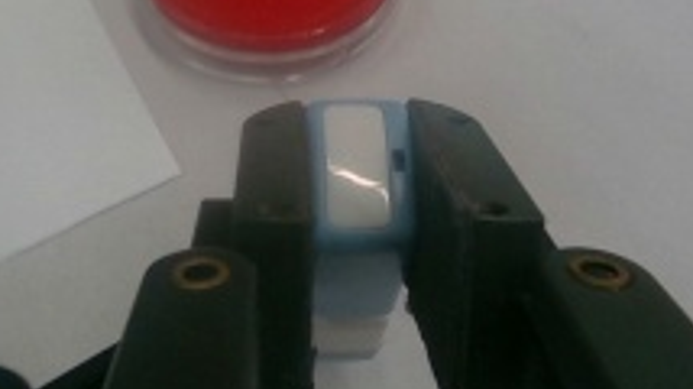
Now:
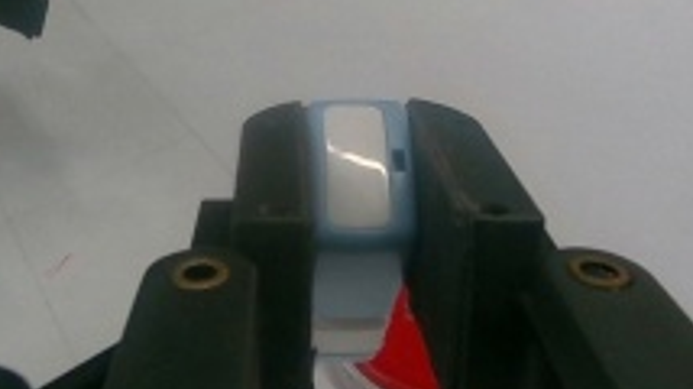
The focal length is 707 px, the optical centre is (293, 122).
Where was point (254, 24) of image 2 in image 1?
out of view
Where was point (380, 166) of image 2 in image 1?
moved
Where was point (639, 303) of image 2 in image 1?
on the gripper
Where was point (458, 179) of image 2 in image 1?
on the gripper
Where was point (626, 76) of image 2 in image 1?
out of view
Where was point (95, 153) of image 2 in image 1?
out of view
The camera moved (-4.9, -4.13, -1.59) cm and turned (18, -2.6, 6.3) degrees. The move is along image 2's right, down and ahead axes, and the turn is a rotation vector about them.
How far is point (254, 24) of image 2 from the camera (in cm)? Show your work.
Same point in image 1: out of view, so can't triangulate
Depth ≈ 41.5 cm
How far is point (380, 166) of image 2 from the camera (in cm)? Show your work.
Same point in image 1: it moved, so can't triangulate
Depth ≈ 9.2 cm
